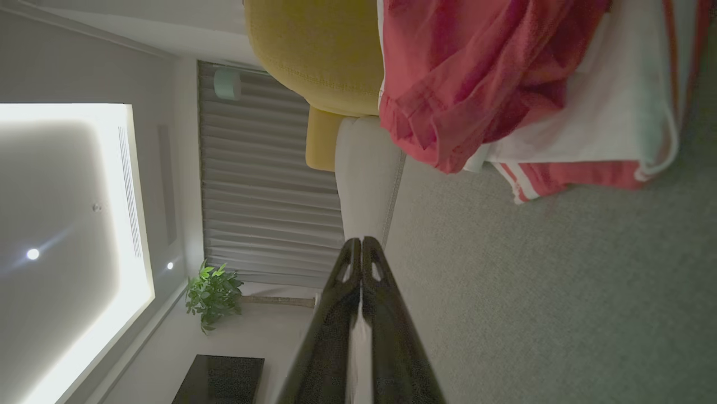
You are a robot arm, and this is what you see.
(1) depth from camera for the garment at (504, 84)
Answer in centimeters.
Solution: 11.2 cm
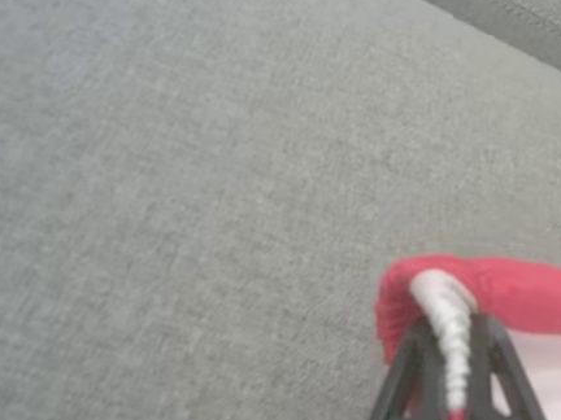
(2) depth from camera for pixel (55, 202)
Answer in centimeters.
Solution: 15.2 cm
